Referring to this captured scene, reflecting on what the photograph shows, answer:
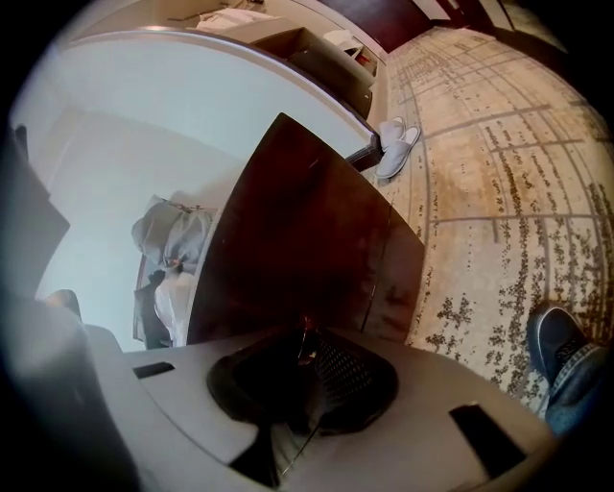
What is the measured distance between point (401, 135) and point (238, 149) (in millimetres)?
900

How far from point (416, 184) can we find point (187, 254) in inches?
33.98

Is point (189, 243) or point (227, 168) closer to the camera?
point (189, 243)

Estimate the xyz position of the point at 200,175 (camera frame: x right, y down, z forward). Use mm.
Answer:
(-664, -475, 734)

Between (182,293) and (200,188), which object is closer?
(182,293)

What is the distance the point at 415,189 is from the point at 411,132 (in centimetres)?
29.2

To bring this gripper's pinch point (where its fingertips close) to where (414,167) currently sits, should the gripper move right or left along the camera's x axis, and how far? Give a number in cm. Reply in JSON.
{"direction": "right", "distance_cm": 38.5}

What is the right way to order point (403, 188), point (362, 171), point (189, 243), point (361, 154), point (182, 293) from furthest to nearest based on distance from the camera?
1. point (362, 171)
2. point (361, 154)
3. point (189, 243)
4. point (403, 188)
5. point (182, 293)

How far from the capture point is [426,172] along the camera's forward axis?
35.3 centimetres

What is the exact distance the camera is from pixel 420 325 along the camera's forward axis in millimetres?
269

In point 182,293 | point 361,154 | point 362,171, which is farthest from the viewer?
point 362,171

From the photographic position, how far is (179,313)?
0.338 meters

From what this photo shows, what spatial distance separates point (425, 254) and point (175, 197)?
1195 mm

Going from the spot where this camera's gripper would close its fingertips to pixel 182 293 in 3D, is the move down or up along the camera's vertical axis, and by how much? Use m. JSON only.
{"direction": "down", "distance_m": 0.080}

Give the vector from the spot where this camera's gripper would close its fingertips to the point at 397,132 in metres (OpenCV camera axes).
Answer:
(0.377, -0.533, 0.324)

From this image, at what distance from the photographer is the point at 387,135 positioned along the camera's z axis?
1.519 ft

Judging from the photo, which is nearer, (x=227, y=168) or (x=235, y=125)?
(x=235, y=125)

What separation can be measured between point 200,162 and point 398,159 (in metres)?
1.086

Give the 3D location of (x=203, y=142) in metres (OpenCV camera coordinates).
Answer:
(-0.687, -0.724, 0.716)

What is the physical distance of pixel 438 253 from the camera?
0.937ft

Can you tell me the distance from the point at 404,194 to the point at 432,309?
36.3 centimetres

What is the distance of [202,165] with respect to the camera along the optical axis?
28.86 inches

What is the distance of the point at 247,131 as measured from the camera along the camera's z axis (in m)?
0.610

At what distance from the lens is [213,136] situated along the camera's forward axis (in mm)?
670

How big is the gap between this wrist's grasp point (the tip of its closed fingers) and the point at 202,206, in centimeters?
96.0

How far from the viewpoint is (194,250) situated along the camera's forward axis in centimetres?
48.0

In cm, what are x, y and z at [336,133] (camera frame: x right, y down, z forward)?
(12.9, -50.6, 51.6)
